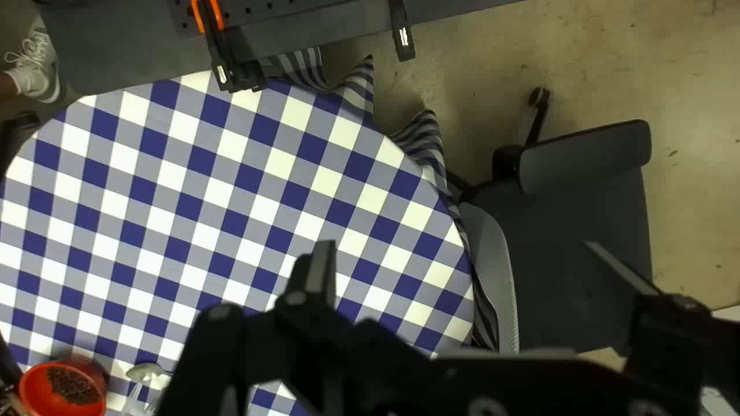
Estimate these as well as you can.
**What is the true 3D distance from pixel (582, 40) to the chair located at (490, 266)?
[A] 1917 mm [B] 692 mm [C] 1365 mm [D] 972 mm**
[D]

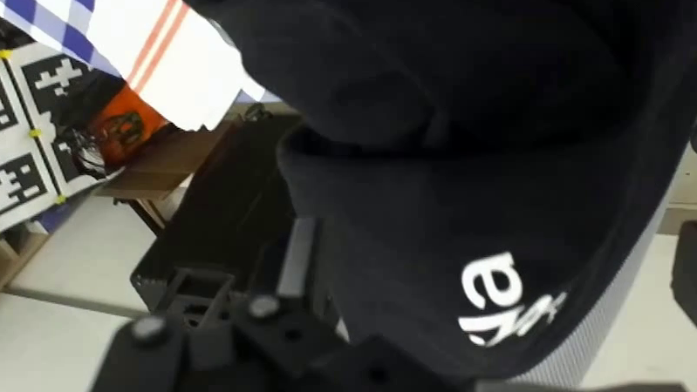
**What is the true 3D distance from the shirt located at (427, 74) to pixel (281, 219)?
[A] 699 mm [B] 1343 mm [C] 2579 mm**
[B]

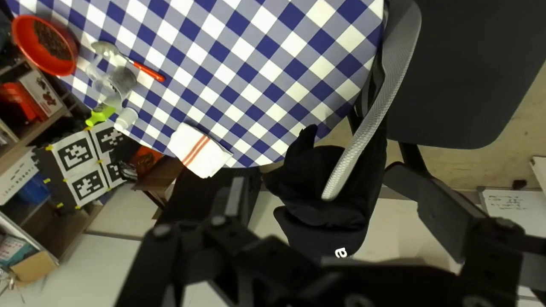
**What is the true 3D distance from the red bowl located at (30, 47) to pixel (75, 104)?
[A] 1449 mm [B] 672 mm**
[A]

